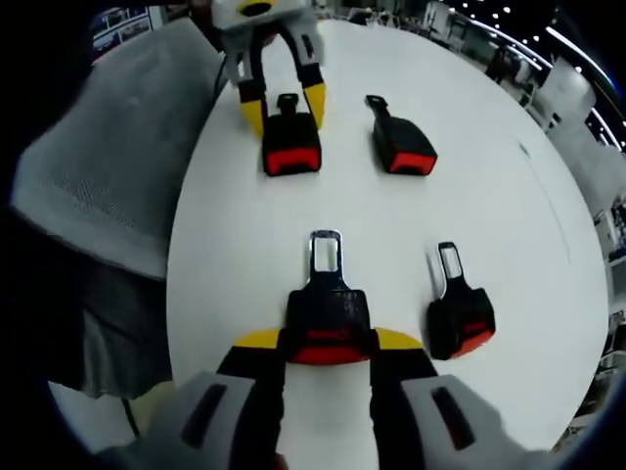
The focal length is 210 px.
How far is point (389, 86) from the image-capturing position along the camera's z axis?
270mm

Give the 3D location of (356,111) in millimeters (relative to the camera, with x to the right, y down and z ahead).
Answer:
(47, -165, 224)

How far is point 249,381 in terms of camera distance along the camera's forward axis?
0.195ft

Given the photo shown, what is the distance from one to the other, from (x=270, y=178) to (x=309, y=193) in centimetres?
3.9

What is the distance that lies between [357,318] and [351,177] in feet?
0.393

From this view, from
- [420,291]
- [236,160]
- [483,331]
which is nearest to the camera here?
[483,331]

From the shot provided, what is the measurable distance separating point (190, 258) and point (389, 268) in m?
0.155

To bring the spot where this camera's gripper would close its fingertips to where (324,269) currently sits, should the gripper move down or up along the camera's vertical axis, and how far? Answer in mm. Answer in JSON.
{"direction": "up", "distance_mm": 42}

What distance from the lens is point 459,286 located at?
0.123 meters

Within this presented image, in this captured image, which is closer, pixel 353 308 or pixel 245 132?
pixel 353 308

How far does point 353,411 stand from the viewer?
104 millimetres

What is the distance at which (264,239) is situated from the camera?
15.1 centimetres

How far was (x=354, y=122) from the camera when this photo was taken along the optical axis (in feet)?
0.697

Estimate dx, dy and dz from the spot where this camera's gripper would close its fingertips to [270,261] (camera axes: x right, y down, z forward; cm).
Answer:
(-3.9, -4.7, 1.9)

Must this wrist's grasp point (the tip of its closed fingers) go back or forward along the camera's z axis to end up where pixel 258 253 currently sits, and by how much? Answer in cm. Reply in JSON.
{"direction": "forward", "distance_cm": 2.2}

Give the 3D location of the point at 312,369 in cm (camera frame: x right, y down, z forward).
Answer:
(-0.5, 8.4, 11.7)

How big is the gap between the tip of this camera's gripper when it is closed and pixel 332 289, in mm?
32

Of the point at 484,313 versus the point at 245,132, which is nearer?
the point at 484,313

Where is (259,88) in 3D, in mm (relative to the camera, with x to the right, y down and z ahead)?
(-56, -143, 151)

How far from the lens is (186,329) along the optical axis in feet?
0.397

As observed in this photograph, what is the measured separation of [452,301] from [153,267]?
237 millimetres

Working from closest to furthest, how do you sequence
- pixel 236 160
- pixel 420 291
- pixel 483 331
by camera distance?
pixel 483 331 < pixel 420 291 < pixel 236 160

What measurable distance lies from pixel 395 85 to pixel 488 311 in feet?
1.212

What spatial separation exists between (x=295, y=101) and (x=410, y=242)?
0.708 feet

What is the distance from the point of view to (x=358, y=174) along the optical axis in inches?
7.05

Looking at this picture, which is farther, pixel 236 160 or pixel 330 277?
pixel 236 160

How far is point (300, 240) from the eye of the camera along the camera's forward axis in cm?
15.2
